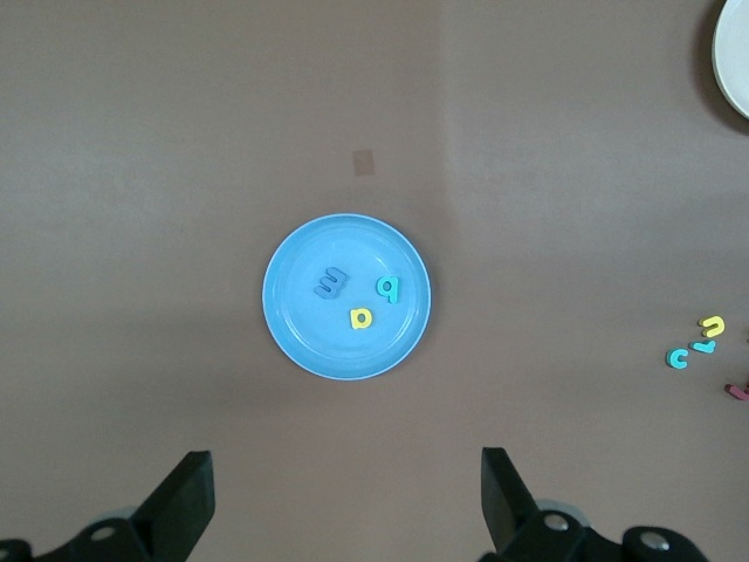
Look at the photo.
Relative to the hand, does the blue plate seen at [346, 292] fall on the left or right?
Left
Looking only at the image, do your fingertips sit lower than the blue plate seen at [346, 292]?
Yes
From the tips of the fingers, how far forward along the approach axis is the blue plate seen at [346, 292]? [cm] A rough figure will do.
Approx. 39 cm
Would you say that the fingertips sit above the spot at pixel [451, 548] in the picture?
Yes
